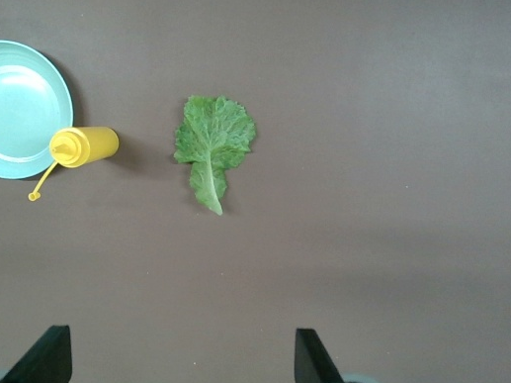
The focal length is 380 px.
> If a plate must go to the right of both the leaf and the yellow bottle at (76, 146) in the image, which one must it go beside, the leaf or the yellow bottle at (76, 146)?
the leaf
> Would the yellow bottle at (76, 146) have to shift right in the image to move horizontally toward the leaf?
yes
